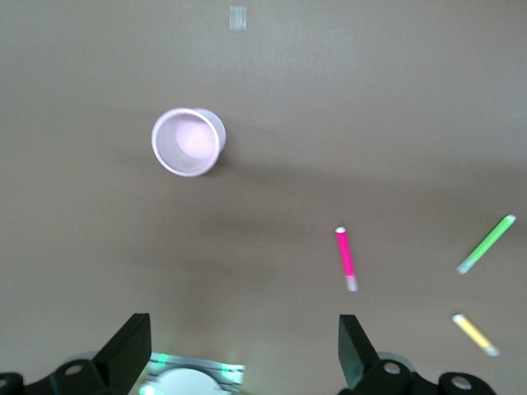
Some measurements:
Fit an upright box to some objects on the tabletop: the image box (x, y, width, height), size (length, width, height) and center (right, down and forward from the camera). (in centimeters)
white cup: [152, 108, 74, 69], [9.4, 9.0, 9.5], [-10.3, -8.8, 47.5] cm

